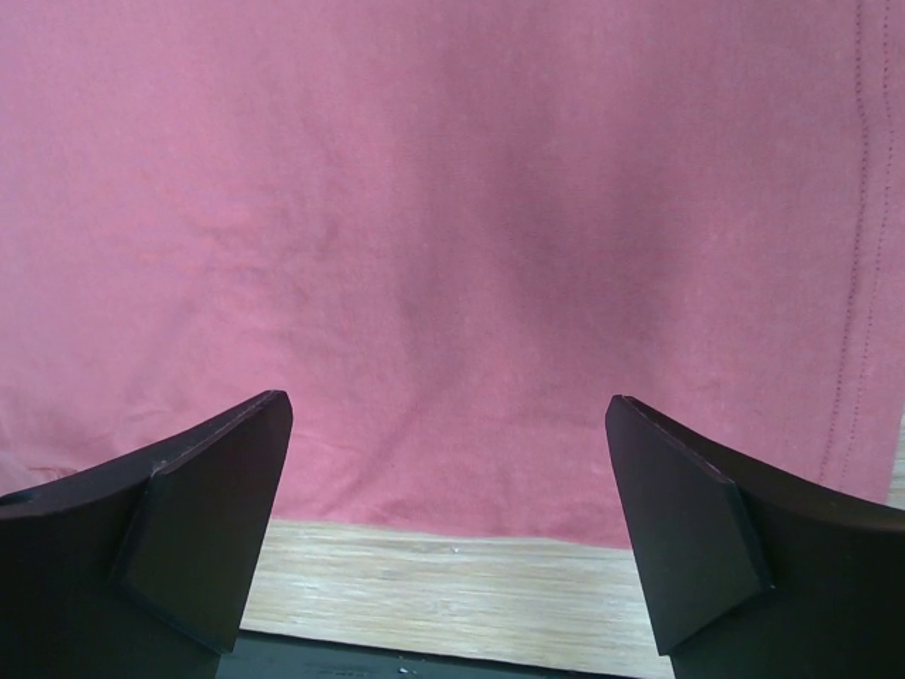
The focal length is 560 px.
Q: Tool tip moves 6 cm along its heading. Still short of the pink cloth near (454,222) afterwards? Answer yes or no.
A: yes
